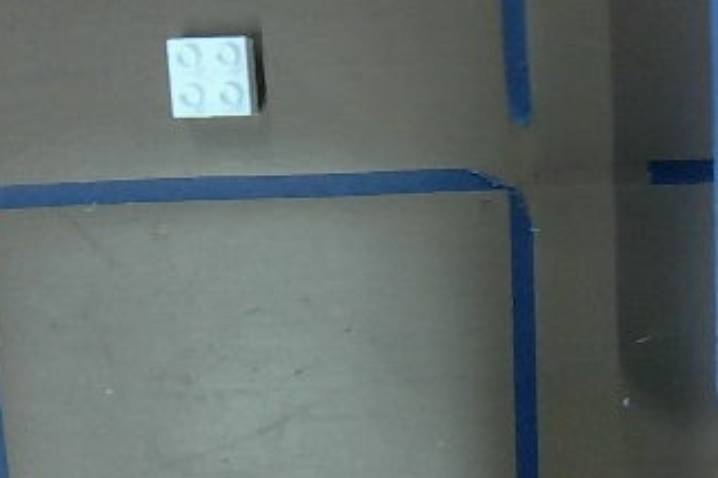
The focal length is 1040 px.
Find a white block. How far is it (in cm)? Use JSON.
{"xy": [214, 65], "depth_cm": 43.9}
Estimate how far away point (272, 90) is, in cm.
44.8
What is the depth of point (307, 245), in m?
0.46
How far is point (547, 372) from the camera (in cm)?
47.7
